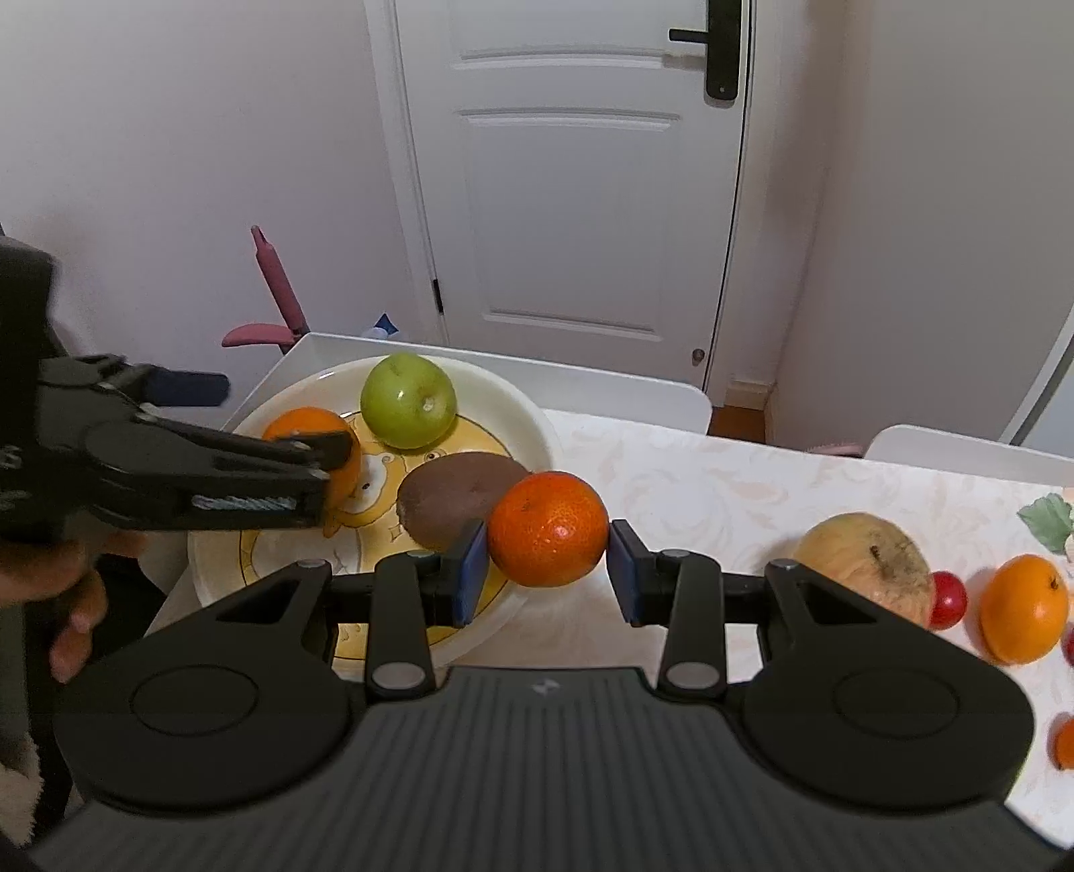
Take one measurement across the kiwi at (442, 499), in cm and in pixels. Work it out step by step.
Physical size ≈ 5.7 cm
Edges: (404, 528), (503, 455)
Size in the image = √((503 - 404)² + (528 - 455)²) = 123 px
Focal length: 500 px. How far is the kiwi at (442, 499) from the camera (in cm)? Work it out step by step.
Distance from the camera = focal length · physical size / size in the image = 500 · 5.7 / 123 = 23.2 cm
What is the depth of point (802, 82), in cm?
72.6
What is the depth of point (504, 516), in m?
0.134
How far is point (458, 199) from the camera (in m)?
1.132
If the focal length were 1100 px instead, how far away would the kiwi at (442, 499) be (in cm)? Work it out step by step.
Distance from the camera = focal length · physical size / size in the image = 1100 · 5.7 / 123 = 51.0 cm
